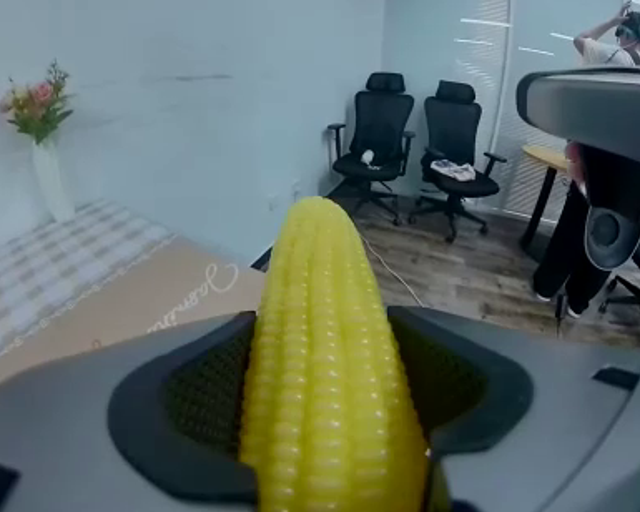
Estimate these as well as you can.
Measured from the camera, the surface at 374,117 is 176.5 cm away.
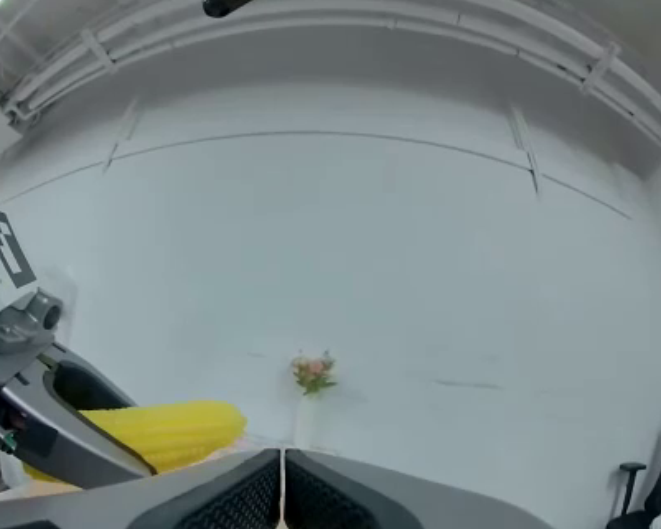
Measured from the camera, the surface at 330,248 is 96.6 cm away.
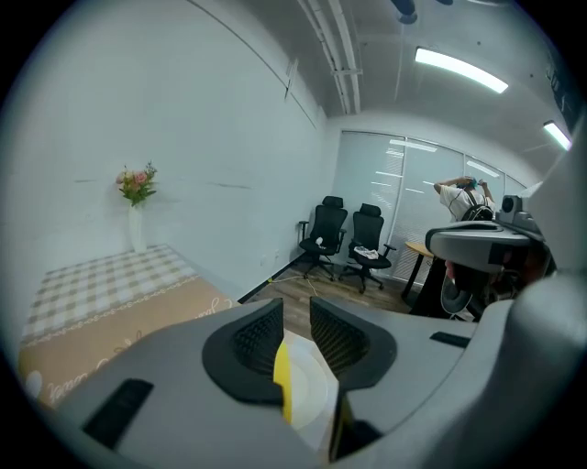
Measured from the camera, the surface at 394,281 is 182.5 cm away.
